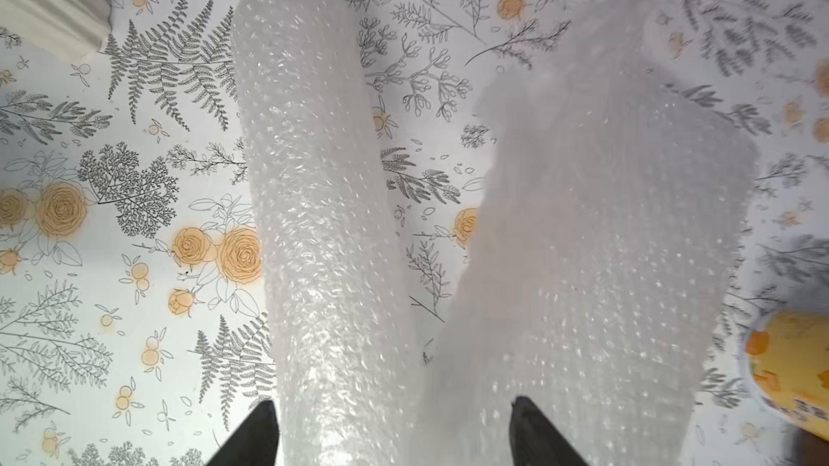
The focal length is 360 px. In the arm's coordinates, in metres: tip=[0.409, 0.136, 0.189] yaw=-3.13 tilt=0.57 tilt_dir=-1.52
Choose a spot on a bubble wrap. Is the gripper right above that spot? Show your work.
Bubble wrap: at (333, 265)
Spot straight below the gripper: (396, 333)
Gap right in the image ≈ -0.034 m
Gap up in the image ≈ 0.033 m
Image right, in the arm's axes = (cos(yaw), sin(yaw)) = (cos(-3.13), sin(-3.13)) = (-1.000, -0.012)
Image up, in the arm's axes = (-sin(yaw), cos(yaw)) = (0.012, -1.000)
Move = gap right × image right + gap up × image up = -0.034 × (-1.000, -0.012) + 0.033 × (0.012, -1.000) = (0.034, -0.033) m
Goal = tip + move = (0.409, 0.136) + (0.034, -0.033) = (0.443, 0.103) m
Length of the move = √(0.034² + (-0.033)²) = 0.047 m
Lined up (within 0.02 m)? 0.047 ≥ 0.02, so no
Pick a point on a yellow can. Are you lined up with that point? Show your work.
Yellow can: at (799, 346)
Spot straight below the gripper: (396, 333)
Gap right in the image ≈ 0.254 m
Gap up in the image ≈ -0.012 m
Image right, in the arm's axes = (cos(yaw), sin(yaw)) = (cos(-3.13), sin(-3.13)) = (-1.000, -0.012)
Image up, in the arm's axes = (-sin(yaw), cos(yaw)) = (0.012, -1.000)
Move = gap right × image right + gap up × image up = 0.254 × (-1.000, -0.012) + (-0.012) × (0.012, -1.000) = (-0.254, 0.009) m
Goal = tip + move = (0.409, 0.136) + (-0.254, 0.009) = (0.155, 0.145) m
Length of the move = √((-0.254)² + 0.009²) = 0.254 m
Lined up (within 0.02 m)? 0.254 ≥ 0.02, so no
